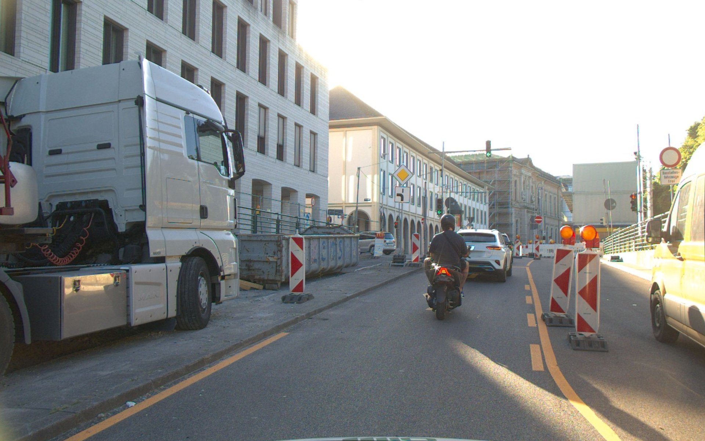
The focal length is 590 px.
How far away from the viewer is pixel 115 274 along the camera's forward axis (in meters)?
6.55

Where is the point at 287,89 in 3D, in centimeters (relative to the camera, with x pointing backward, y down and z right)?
(-3598, -739, -431)

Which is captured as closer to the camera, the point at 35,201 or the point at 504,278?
the point at 35,201

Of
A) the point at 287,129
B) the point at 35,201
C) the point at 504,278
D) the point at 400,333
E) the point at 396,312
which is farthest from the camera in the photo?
the point at 287,129

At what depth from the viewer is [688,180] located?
24.1 ft

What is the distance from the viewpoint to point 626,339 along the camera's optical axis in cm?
824

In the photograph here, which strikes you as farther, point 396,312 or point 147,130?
point 396,312

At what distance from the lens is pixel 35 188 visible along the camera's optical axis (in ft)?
20.7

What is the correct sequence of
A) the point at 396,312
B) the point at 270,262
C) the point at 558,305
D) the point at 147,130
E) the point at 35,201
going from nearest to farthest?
the point at 35,201 < the point at 147,130 < the point at 558,305 < the point at 396,312 < the point at 270,262

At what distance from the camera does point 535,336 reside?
8.36 metres

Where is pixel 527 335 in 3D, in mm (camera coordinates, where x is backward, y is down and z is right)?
(-8385, 1601, 2386)

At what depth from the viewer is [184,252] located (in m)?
7.78

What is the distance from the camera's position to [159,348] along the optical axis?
22.2 feet

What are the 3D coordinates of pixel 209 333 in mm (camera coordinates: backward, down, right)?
(-7753, 1455, -1941)

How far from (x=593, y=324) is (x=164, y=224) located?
6782 millimetres

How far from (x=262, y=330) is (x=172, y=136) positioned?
272 cm

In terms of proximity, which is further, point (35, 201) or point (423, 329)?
point (423, 329)

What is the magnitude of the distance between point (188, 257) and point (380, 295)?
18.8 ft

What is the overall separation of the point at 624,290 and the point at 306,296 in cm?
848

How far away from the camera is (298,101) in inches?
1505

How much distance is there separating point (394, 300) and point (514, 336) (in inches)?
165

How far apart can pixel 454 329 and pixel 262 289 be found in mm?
6773

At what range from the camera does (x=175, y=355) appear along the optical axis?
20.9 ft
